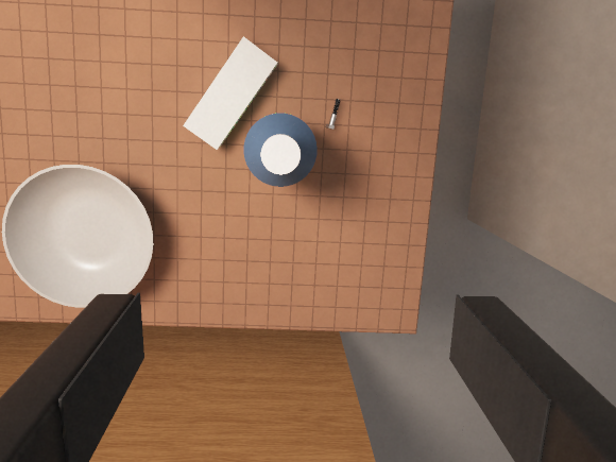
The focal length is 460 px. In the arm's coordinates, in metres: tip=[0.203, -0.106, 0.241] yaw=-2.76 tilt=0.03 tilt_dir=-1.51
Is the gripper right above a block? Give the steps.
Block: at (231, 93)
Spot straight below the gripper: (284, 174)
Gap right in the image ~ -0.051 m
Gap up in the image ~ 0.066 m
Image right, in the arm's axes = (cos(yaw), sin(yaw)) = (cos(-2.76), sin(-2.76)) = (-0.928, -0.372)
Image up, in the arm's axes = (-sin(yaw), cos(yaw)) = (0.372, -0.928)
Move = gap right * image right + gap up * image up = -0.051 * (-0.928, -0.372) + 0.066 * (0.372, -0.928) = (0.072, -0.042) m
Target = tip + move = (0.203, -0.106) + (0.072, -0.042) = (0.275, -0.148) m
Length of the move = sqrt(0.072**2 + (-0.042)**2) = 0.083 m
Lined up (within 0.02 m)? 0.083 >= 0.02, so no
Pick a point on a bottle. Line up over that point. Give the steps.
Bottle: at (279, 150)
Spot straight below the gripper: (284, 174)
Gap right in the image ~ -0.004 m
Gap up in the image ~ 0.022 m
Image right, in the arm's axes = (cos(yaw), sin(yaw)) = (cos(-2.76), sin(-2.76)) = (-0.928, -0.372)
Image up, in the arm's axes = (-sin(yaw), cos(yaw)) = (0.372, -0.928)
Move = gap right * image right + gap up * image up = -0.004 * (-0.928, -0.372) + 0.022 * (0.372, -0.928) = (0.012, -0.019) m
Target = tip + move = (0.203, -0.106) + (0.012, -0.019) = (0.215, -0.125) m
Length of the move = sqrt(0.012**2 + (-0.019)**2) = 0.022 m
Lined up before moving (within 0.02 m)? 0.022 >= 0.02, so no
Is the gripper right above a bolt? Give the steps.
Bolt: at (334, 116)
Spot straight below the gripper: (284, 174)
Gap right in the image ~ 0.051 m
Gap up in the image ~ 0.047 m
Image right, in the arm's axes = (cos(yaw), sin(yaw)) = (cos(-2.76), sin(-2.76)) = (-0.928, -0.372)
Image up, in the arm's axes = (-sin(yaw), cos(yaw)) = (0.372, -0.928)
Move = gap right * image right + gap up * image up = 0.051 * (-0.928, -0.372) + 0.047 * (0.372, -0.928) = (-0.030, -0.063) m
Target = tip + move = (0.203, -0.106) + (-0.030, -0.063) = (0.173, -0.169) m
Length of the move = sqrt((-0.030)**2 + (-0.063)**2) = 0.070 m
Lined up (within 0.02 m)? 0.070 >= 0.02, so no
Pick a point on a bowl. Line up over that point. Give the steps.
Bowl: at (77, 235)
Spot straight below the gripper: (284, 174)
Gap right in the image ~ -0.217 m
Gap up in the image ~ -0.082 m
Image right, in the arm's axes = (cos(yaw), sin(yaw)) = (cos(-2.76), sin(-2.76)) = (-0.928, -0.372)
Image up, in the arm's axes = (-sin(yaw), cos(yaw)) = (0.372, -0.928)
Move = gap right * image right + gap up * image up = -0.217 * (-0.928, -0.372) + (-0.082) * (0.372, -0.928) = (0.171, 0.157) m
Target = tip + move = (0.203, -0.106) + (0.171, 0.157) = (0.374, 0.051) m
Length of the move = sqrt(0.171**2 + 0.157**2) = 0.232 m
Lined up before moving (within 0.02 m)? 0.232 >= 0.02, so no
